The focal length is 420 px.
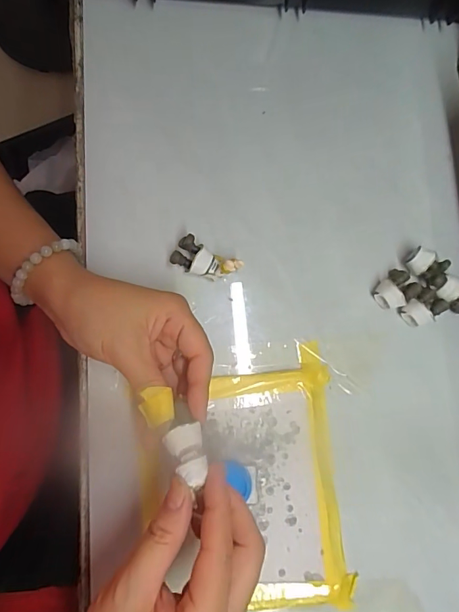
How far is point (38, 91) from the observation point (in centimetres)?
145.6

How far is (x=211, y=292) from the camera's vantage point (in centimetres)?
31.6

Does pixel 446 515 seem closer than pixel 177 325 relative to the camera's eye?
No

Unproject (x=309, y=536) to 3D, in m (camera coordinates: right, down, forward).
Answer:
(0.053, 0.153, 0.309)

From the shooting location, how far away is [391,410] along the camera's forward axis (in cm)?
32.8

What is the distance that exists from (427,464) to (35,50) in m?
1.73

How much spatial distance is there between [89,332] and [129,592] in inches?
5.12

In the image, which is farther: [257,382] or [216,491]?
[257,382]

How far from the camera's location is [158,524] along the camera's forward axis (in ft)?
0.75

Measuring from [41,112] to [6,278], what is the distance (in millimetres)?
1566

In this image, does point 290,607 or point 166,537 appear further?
point 290,607

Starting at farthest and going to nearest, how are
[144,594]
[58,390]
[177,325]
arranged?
[58,390] > [177,325] > [144,594]

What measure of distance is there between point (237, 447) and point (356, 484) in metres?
0.09

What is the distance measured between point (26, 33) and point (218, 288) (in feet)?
5.22

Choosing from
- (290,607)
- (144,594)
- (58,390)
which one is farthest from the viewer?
(58,390)

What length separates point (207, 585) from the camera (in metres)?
0.21

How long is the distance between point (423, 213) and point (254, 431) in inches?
8.54

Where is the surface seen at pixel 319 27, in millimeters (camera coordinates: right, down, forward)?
(78, -245, 345)

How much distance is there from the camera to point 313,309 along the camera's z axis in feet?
1.08

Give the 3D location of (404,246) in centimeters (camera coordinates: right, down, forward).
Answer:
(13.8, -5.0, 33.9)

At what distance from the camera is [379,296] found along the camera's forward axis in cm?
32.5

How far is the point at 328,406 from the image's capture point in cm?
32.3

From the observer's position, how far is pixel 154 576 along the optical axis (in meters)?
0.22
